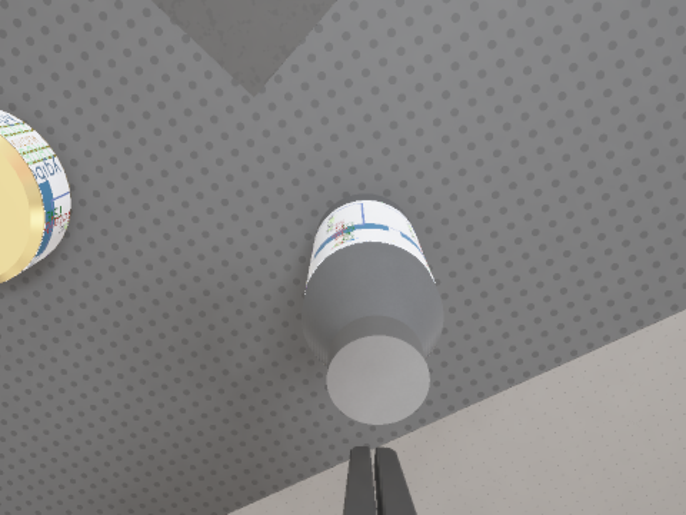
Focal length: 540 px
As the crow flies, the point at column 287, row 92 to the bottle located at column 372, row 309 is 13 centimeters.
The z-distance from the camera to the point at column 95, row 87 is 26 centimeters.
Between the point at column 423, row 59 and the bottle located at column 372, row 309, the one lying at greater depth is the point at column 423, row 59.
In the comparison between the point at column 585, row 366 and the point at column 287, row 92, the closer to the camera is the point at column 287, row 92.
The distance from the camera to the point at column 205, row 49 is 25 centimeters.
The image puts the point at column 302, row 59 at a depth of 25 centimeters.
